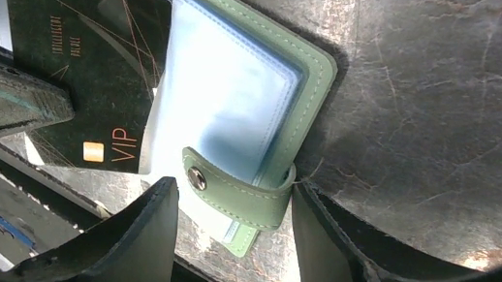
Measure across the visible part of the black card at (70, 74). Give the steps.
Physical size ~ 5.2 cm
Endpoints: (18, 67), (156, 87)
Size in the image = sqrt((156 - 18)**2 + (87 - 67)**2) = 139 px
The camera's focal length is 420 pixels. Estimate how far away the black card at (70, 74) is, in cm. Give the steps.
Depth = focal length * physical size / size in the image = 420 * 5.2 / 139 = 15.7 cm
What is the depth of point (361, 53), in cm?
11.9
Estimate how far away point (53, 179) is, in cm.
28.5
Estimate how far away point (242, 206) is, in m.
0.147
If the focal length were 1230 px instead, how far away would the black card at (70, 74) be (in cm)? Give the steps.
Depth = focal length * physical size / size in the image = 1230 * 5.2 / 139 = 46.0 cm
